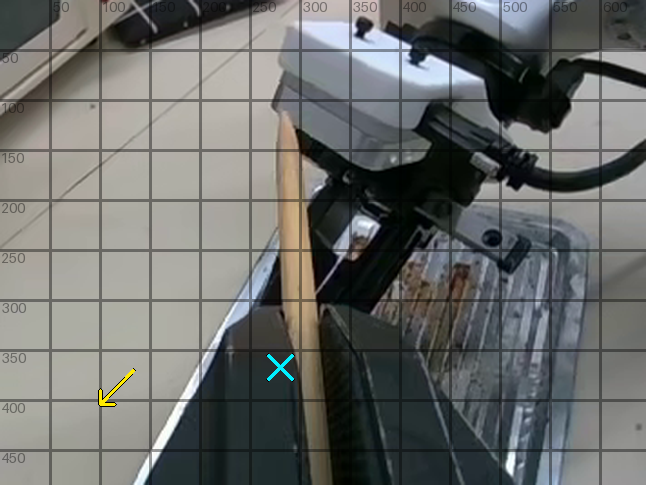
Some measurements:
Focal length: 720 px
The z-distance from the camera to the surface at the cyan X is 0.075 m.
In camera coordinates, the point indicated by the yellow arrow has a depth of 0.276 m.
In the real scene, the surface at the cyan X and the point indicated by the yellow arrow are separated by 0.224 m, point to point.
